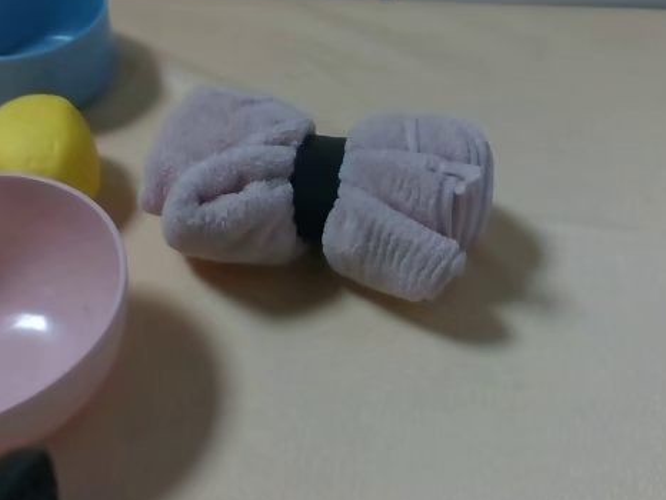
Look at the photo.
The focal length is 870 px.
**Question:** Should someone push the lemon rightward, as the camera sees it, to bring it within the gripper's reach?
**Answer:** Yes.

**Question:** If the robot's rightward approach in the camera view was meant to end in line with the lemon, which error did it make, stopped short or overshot?
**Answer:** Overshot.

